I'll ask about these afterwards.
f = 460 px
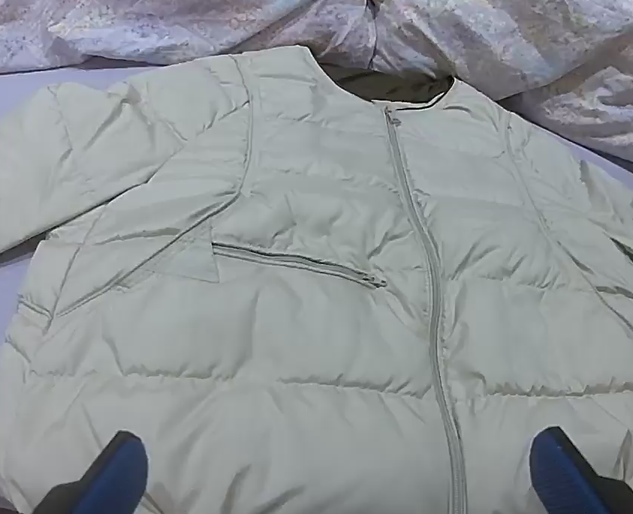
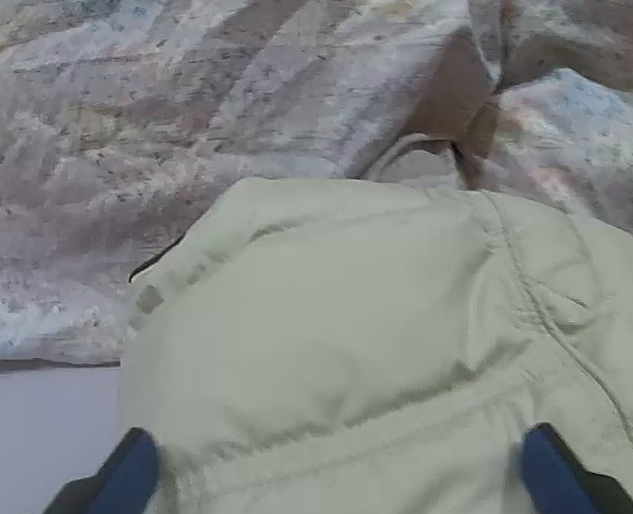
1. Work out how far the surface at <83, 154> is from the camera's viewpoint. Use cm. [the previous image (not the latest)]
36.9 centimetres
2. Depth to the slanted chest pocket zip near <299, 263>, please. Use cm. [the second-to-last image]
31.8 centimetres
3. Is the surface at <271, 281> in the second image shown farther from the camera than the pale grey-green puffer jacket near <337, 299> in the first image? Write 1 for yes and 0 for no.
0
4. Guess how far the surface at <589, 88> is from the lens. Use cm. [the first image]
56.9 centimetres
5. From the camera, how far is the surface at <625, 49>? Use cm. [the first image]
51.8 centimetres
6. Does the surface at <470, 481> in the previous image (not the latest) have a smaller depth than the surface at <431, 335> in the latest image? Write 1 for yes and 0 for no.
0
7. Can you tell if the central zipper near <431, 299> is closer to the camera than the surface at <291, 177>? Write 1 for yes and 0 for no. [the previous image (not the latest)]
1
